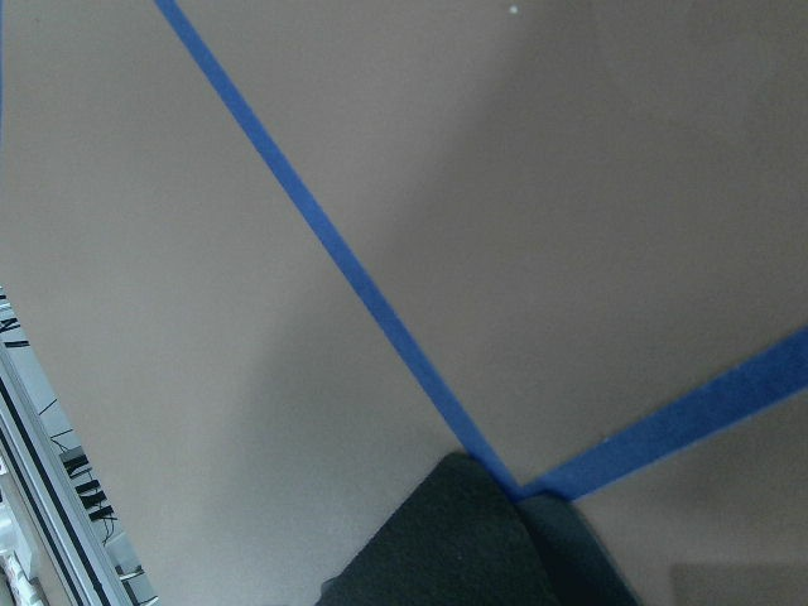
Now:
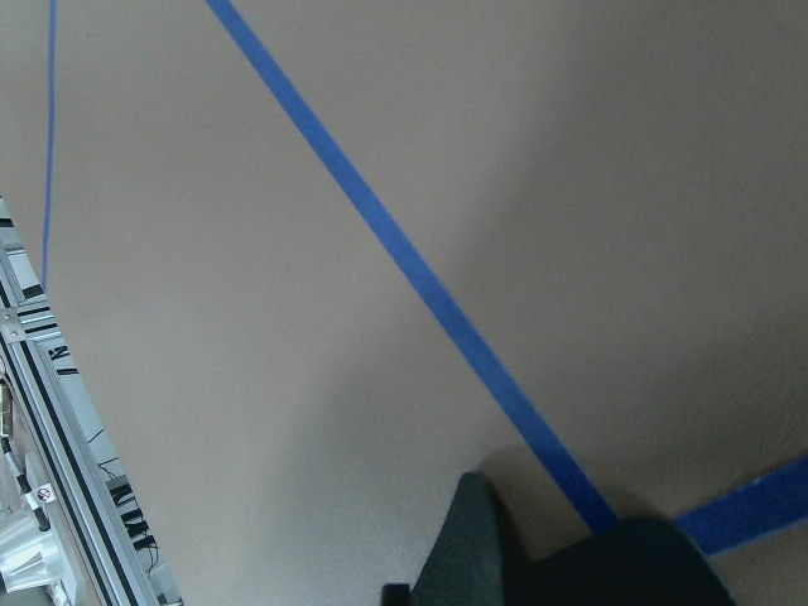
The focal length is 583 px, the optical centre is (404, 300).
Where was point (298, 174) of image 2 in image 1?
[244, 172]
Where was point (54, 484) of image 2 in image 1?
[6, 456]
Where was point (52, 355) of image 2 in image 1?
[0, 328]
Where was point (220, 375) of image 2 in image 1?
[173, 352]
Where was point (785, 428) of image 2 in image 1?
[625, 399]
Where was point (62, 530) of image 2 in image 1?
[15, 503]
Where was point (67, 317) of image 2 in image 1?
[18, 293]
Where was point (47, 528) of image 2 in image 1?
[0, 500]
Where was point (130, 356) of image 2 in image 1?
[85, 332]
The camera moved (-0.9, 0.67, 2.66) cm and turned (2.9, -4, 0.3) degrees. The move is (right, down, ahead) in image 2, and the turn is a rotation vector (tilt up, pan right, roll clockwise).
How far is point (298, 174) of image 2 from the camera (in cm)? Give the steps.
Same point in image 1: (244, 172)
Lens distortion: small
Without the rotation = (244, 172) rotated by (-2.9, 4, -0.3) degrees = (288, 205)
Parallax in y = 205 - 174 = 31 px
Pixels from centre = 205 - 300 = -95 px
Depth = (focal length * move down - pixels from centre * move ahead) / parallax = (583 * 0.67 - (-95) * 2.66) / 31 = (390.61 - (-252.7)) / 31 = 643.31 / 31 = 20.8 cm
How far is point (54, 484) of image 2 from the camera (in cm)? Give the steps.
Same point in image 1: (6, 456)
Lens distortion: small
Without the rotation = (6, 456) rotated by (-2.9, 4, -0.3) degrees = (59, 482)
Parallax in x = 59 - 54 = 5 px, too small to triangulate
Estimated depth ≈ 102.1 cm
